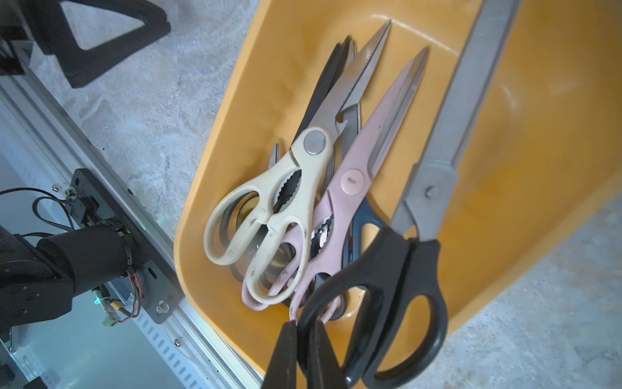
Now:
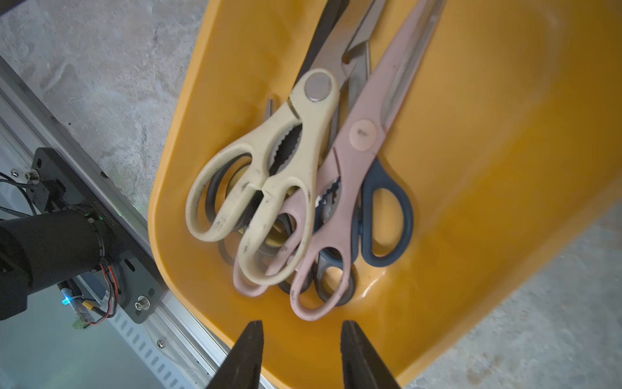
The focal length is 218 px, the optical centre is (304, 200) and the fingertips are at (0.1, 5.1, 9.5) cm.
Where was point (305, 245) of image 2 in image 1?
[302, 273]
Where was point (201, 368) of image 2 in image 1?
[212, 366]
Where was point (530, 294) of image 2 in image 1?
[498, 320]
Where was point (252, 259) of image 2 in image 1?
[257, 282]
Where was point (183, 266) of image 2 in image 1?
[201, 284]
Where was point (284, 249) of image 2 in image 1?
[285, 272]
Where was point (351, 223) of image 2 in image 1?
[341, 254]
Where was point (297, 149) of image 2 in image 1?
[297, 192]
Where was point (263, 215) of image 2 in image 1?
[267, 246]
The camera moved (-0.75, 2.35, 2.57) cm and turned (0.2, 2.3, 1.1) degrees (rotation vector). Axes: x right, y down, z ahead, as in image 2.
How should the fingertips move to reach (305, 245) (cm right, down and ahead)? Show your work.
Match in image 1: (302, 273)
Lens distortion: small, but non-square pixels can throw off triangulation
Depth by eye ≈ 13.2 cm
Right of the camera = (x - centre x) × depth / focal length = (305 - 304) × 13.2 / 218 = 0.1 cm
Down from the camera = (y - centre y) × depth / focal length = (245 - 200) × 13.2 / 218 = 2.7 cm
Offset = (right, down, depth) - fingertips = (0.1, 2.7, 13.2) - (0.1, 5.1, 9.5) = (0.0, -2.4, 3.7) cm
Would the fingertips close on that exact spot? no
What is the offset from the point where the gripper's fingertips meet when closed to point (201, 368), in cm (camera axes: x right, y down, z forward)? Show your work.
Match in image 1: (212, 366)
Lens distortion: small
Without the rotation = (212, 366) rotated by (-0.2, -2.3, -1.1) degrees = (205, 372)
Shift in x = 205 - 201 = 4 px, too small to triangulate
Depth by eye ≈ 24.0 cm
Right of the camera ≈ -11.3 cm
Down from the camera ≈ 17.3 cm
Offset = (right, down, depth) - fingertips = (-11.3, 17.3, 24.0) - (0.1, 5.1, 9.5) = (-11.4, 12.2, 14.5) cm
Would the fingertips close on that exact spot? no
